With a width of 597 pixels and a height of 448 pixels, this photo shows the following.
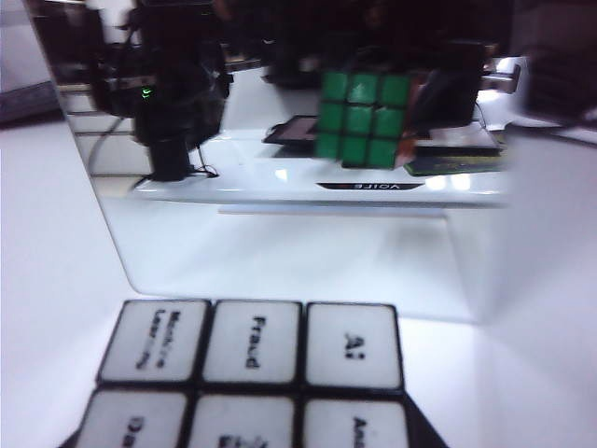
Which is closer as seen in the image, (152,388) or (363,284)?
(152,388)

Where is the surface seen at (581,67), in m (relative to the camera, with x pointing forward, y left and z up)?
(0.321, -0.210, 0.117)

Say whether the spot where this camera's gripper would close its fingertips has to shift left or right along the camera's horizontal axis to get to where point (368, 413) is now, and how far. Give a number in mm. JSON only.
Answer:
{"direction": "right", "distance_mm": 21}

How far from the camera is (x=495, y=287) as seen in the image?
223 millimetres

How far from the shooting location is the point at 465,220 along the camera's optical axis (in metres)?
0.26

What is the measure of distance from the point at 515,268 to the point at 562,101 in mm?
174

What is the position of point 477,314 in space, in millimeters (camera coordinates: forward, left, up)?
(210, -85, -45)

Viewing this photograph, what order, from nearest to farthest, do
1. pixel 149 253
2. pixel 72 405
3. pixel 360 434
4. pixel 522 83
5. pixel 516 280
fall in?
1. pixel 360 434
2. pixel 72 405
3. pixel 516 280
4. pixel 149 253
5. pixel 522 83

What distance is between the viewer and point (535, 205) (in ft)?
0.88

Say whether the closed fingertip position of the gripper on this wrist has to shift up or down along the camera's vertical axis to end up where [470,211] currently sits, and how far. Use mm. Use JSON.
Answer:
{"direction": "up", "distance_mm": 44}

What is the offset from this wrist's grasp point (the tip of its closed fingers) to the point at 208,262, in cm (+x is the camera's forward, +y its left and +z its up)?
(16.9, 5.1, 1.2)

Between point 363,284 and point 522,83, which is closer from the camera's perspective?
point 363,284

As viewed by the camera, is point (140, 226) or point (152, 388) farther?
point (140, 226)

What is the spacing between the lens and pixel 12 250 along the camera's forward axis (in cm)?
30.0

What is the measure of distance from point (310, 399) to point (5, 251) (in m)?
0.31

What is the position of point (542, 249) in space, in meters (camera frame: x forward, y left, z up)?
(0.240, -0.134, -0.015)

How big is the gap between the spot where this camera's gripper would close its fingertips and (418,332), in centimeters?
13.0

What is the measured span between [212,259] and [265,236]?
3.7 cm

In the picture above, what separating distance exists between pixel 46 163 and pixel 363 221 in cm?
31.1

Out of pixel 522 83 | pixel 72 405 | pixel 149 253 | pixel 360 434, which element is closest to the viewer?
pixel 360 434

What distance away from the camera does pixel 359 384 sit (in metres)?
0.08

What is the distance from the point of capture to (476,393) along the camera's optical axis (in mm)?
182

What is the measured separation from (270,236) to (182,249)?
0.06 m

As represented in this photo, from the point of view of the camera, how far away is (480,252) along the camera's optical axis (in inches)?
9.57

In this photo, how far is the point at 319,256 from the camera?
257mm

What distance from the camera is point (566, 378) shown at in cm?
18.2
